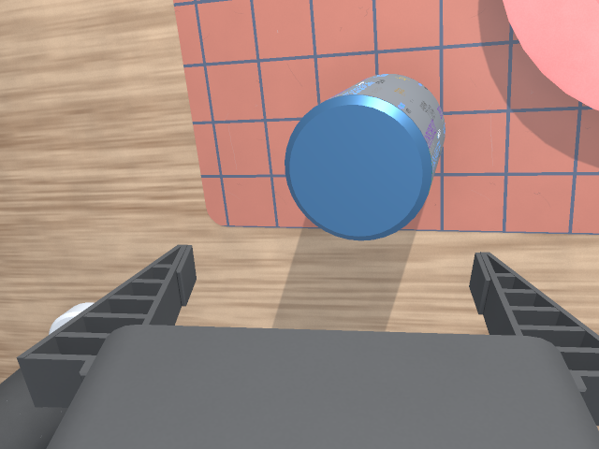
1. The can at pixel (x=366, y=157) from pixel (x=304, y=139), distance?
3.2 cm
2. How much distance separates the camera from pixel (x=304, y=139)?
26.5 cm
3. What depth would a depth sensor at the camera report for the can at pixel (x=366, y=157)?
25.8 cm
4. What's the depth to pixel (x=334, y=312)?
42.4 cm
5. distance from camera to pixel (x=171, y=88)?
39.9 cm
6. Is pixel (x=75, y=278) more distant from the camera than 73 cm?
no
